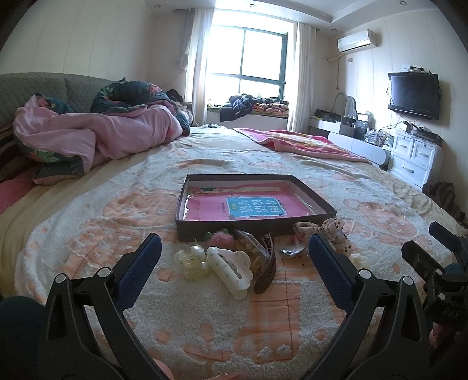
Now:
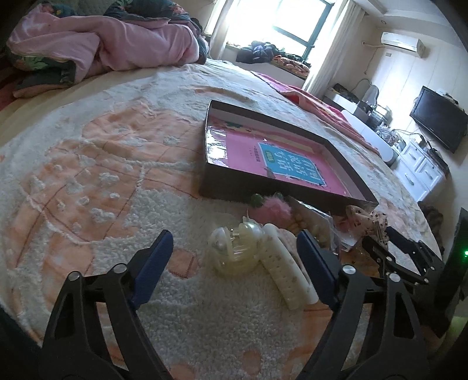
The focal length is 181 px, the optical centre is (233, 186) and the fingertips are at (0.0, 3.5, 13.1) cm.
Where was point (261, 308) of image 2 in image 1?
[210, 296]
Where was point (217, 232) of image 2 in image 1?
[177, 253]
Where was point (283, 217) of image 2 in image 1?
[224, 242]
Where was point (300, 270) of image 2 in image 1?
[233, 270]
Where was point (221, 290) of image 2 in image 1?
[187, 287]
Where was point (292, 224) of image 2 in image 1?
[237, 246]
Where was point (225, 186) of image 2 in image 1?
[194, 232]
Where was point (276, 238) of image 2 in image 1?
[216, 254]
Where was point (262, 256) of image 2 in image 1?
[211, 265]
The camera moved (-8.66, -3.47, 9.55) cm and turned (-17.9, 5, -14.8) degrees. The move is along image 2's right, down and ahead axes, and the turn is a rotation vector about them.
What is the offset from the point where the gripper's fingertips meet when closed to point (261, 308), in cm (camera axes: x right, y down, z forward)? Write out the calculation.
Same point in image 1: (210, 296)
Lens distortion: significant, but it mostly cancels in the depth
Corrected for the turn = (210, 296) rotated by (17.9, -5, 14.8) degrees = (179, 221)
Parallax in y = 221 - 308 = -87 px
Pixels from centre = 221 - 186 = 35 px
Depth = (focal length * move down - pixels from centre * move ahead) / parallax = (181 * (-3.47) - 35 * 9.55) / (-87) = (-628.07 - 334.25) / (-87) = -962.32 / (-87) = 11.1 cm
Right of the camera: about 2.0 cm
Down from the camera: about 9.1 cm
From the fingertips = (right, down, depth) - fingertips = (2.0, 9.1, 11.1) - (0.0, 3.5, 13.1) = (2.0, 5.6, -2.0) cm
Between the fingers? no
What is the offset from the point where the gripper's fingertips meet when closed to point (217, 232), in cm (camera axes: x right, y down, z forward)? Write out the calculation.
Same point in image 1: (177, 253)
Lens distortion: too large to triangulate
Depth by eye: about 11.5 cm
Right of the camera = (x - centre x) * depth / focal length = (217 - 233) * 11.5 / 181 = -1.0 cm
Down from the camera = (y - centre y) * depth / focal length = (232 - 186) * 11.5 / 181 = 2.9 cm
From the fingertips = (right, down, depth) - fingertips = (-1.0, 2.9, 11.5) - (0.0, 3.5, 13.1) = (-1.0, -0.6, -1.6) cm
Between the fingers? yes
